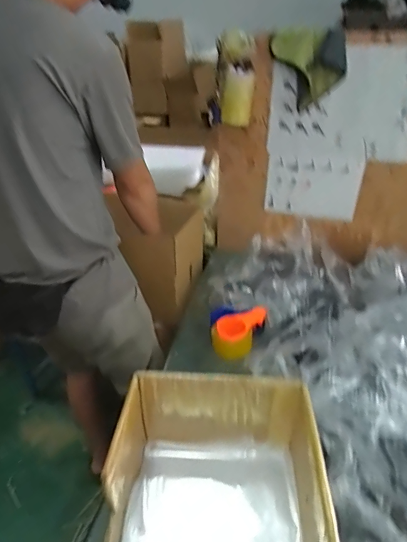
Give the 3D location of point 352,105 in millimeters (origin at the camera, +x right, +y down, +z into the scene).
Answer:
(416, -464, 1094)

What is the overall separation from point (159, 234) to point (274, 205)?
0.407 metres

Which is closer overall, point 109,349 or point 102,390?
point 109,349

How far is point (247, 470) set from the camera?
2.413 ft

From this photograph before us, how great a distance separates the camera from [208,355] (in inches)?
40.26

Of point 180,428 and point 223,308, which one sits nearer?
point 180,428

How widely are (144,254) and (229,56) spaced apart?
0.670 metres

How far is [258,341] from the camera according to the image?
109.5cm

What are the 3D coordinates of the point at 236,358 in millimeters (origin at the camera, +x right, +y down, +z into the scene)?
(86, 223, 998)

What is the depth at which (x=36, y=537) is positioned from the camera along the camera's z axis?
1352 mm

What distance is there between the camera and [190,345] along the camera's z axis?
1.049 metres

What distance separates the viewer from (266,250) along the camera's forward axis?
139.0 centimetres

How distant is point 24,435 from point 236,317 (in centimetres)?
119.6

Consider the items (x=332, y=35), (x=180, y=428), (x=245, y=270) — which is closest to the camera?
(x=180, y=428)

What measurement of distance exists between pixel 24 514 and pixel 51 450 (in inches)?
9.46

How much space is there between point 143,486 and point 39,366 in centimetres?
136.2

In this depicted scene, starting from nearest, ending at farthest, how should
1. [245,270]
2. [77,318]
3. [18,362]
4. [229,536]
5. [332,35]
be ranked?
1. [229,536]
2. [77,318]
3. [332,35]
4. [245,270]
5. [18,362]

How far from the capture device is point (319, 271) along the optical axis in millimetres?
1160

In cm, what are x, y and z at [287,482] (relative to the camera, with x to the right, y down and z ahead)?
(15.1, 38.1, 70.5)

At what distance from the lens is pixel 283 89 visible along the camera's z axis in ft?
3.667

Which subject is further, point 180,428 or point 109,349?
point 109,349

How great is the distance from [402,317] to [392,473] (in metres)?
0.270

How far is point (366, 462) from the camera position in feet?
2.070
